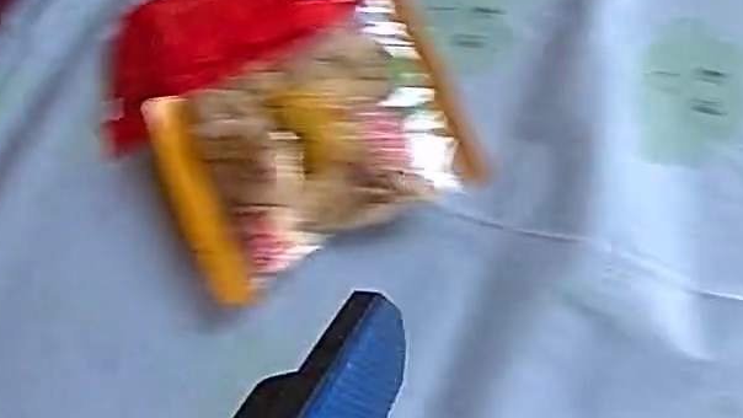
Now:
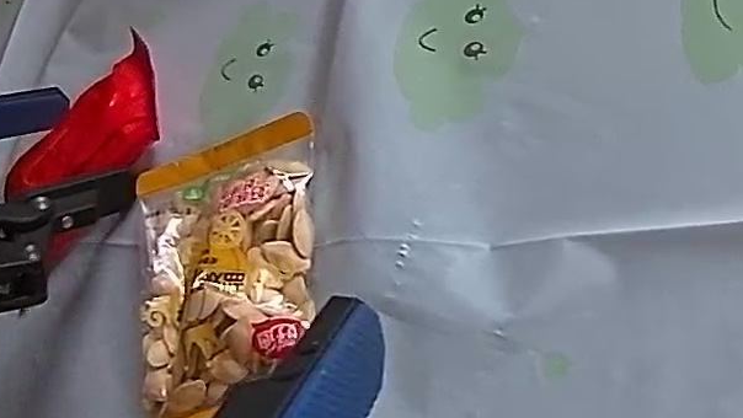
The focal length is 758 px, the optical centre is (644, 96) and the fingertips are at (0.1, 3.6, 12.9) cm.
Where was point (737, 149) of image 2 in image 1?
out of view
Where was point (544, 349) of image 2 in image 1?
[721, 391]
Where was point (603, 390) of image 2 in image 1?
out of view
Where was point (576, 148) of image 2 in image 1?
out of view
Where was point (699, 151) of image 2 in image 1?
out of view
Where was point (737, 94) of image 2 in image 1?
out of view
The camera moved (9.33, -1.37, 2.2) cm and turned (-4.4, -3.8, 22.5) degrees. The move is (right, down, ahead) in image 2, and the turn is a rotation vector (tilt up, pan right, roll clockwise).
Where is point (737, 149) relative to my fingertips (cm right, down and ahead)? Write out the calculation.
Same point in image 1: out of view, so can't triangulate
Depth by eye ≈ 21.7 cm
Right of the camera = (x - centre x) · depth / focal length = (737 - 644) · 21.7 / 758 = 2.7 cm
Down from the camera = (y - centre y) · depth / focal length = (149 - 96) · 21.7 / 758 = 1.5 cm
Offset = (right, down, depth) - fingertips = (2.7, 1.5, 21.7) - (0.1, 3.6, 12.9) = (2.6, -2.1, 8.8) cm
Between the fingers? no
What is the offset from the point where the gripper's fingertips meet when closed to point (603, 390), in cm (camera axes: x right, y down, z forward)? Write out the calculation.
Same point in image 1: out of view, so can't triangulate
Depth by eye ≈ 18.7 cm
Right of the camera ≈ -1.1 cm
Down from the camera ≈ 7.7 cm
Offset = (right, down, depth) - fingertips = (-1.1, 7.7, 18.7) - (0.1, 3.6, 12.9) = (-1.2, 4.1, 5.8) cm
Between the fingers? no
